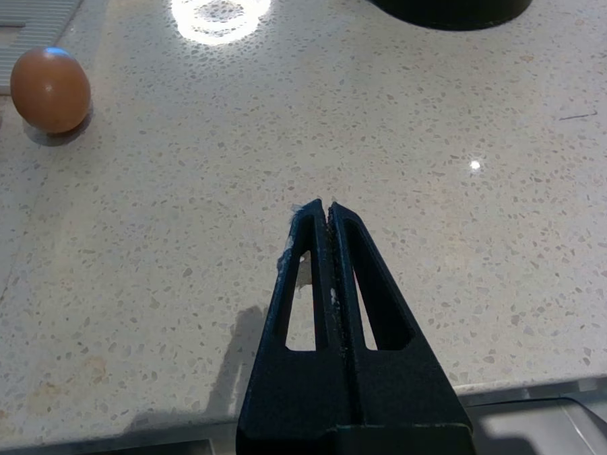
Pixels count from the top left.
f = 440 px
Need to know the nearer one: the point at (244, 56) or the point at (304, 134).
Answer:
point at (304, 134)
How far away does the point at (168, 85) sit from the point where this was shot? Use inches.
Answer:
11.7
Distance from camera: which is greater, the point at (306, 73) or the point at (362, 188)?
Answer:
point at (306, 73)
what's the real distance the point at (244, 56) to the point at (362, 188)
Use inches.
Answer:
5.6
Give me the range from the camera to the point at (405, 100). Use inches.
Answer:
11.4
